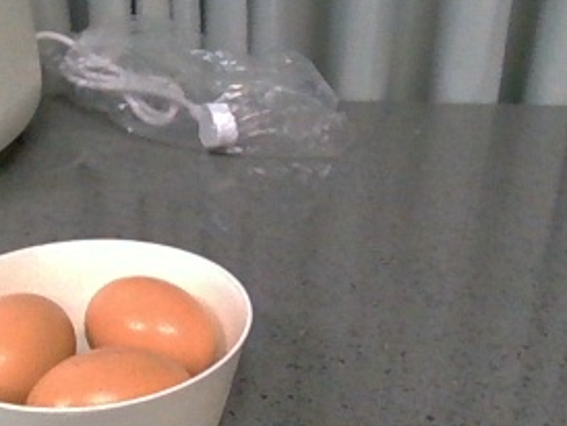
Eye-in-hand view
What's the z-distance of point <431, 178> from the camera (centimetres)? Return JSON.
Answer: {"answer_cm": 57.3}
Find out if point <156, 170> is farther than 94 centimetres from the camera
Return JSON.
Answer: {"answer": false}
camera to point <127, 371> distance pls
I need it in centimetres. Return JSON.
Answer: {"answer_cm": 26.0}
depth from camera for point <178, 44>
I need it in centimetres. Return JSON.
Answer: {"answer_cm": 67.1}
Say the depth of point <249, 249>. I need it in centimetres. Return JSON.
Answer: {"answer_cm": 45.8}
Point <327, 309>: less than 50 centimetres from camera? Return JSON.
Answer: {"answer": true}
